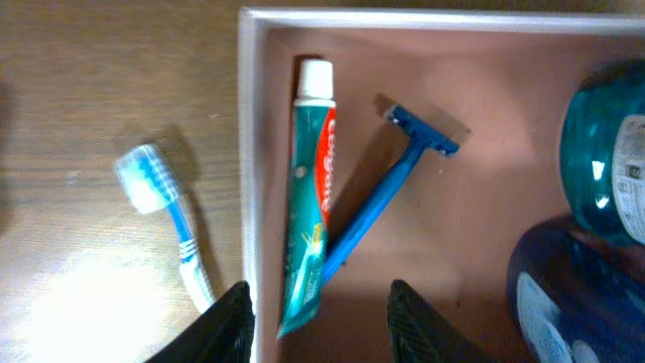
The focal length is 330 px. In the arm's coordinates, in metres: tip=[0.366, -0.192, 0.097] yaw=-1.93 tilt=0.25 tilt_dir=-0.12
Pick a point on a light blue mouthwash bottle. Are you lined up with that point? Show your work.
Light blue mouthwash bottle: pixel (603, 132)
Where the gripper would land: (331, 207)
Error right in the image ≈ 0.125 m
Error up in the image ≈ 0.045 m
Image right, in the arm's axes = (cos(yaw), sin(yaw)) = (cos(-1.93), sin(-1.93)) = (-0.352, -0.936)
Image up, in the arm's axes = (-sin(yaw), cos(yaw)) = (0.936, -0.352)
Move = error right * image right + error up * image up = 0.125 * (-0.352, -0.936) + 0.045 * (0.936, -0.352) = (-0.002, -0.133) m
New position = tip + move = (0.366, -0.192) + (-0.002, -0.133) = (0.364, -0.325) m
Length of the move = sqrt((-0.002)^2 + (-0.133)^2) = 0.133 m
Lined up (within 0.02 m)? 0.133 >= 0.02, so no
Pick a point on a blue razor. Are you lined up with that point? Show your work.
Blue razor: pixel (426, 137)
Where the gripper would land: (331, 207)
Error right in the image ≈ 0.053 m
Error up in the image ≈ 0.039 m
Image right, in the arm's axes = (cos(yaw), sin(yaw)) = (cos(-1.93), sin(-1.93)) = (-0.352, -0.936)
Image up, in the arm's axes = (-sin(yaw), cos(yaw)) = (0.936, -0.352)
Move = error right * image right + error up * image up = 0.053 * (-0.352, -0.936) + 0.039 * (0.936, -0.352) = (0.018, -0.063) m
New position = tip + move = (0.366, -0.192) + (0.018, -0.063) = (0.384, -0.255) m
Length of the move = sqrt(0.018^2 + (-0.063)^2) = 0.066 m
Lined up (within 0.02 m)? 0.066 >= 0.02, so no
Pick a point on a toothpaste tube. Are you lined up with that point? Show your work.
Toothpaste tube: pixel (314, 105)
Where the gripper would land: (331, 207)
Error right in the image ≈ -0.009 m
Error up in the image ≈ 0.055 m
Image right, in the arm's axes = (cos(yaw), sin(yaw)) = (cos(-1.93), sin(-1.93)) = (-0.352, -0.936)
Image up, in the arm's axes = (-sin(yaw), cos(yaw)) = (0.936, -0.352)
Move = error right * image right + error up * image up = -0.009 * (-0.352, -0.936) + 0.055 * (0.936, -0.352) = (0.055, -0.011) m
New position = tip + move = (0.366, -0.192) + (0.055, -0.011) = (0.421, -0.203) m
Length of the move = sqrt(0.055^2 + (-0.011)^2) = 0.056 m
Lined up (within 0.02 m)? 0.056 >= 0.02, so no
